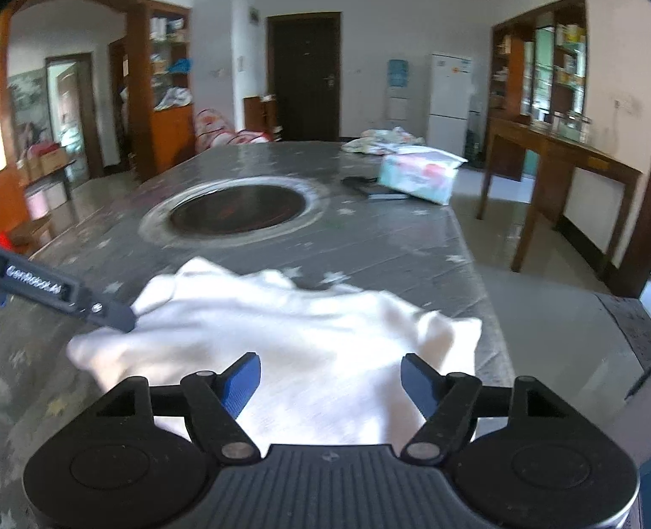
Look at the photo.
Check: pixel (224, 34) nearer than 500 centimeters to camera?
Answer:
Yes
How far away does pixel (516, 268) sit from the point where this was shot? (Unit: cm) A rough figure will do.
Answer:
157
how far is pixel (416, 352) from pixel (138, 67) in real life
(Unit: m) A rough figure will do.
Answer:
3.70
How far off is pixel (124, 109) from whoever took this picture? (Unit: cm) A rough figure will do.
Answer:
283
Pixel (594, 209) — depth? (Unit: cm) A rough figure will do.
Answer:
159
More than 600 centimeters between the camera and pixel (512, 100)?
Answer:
No
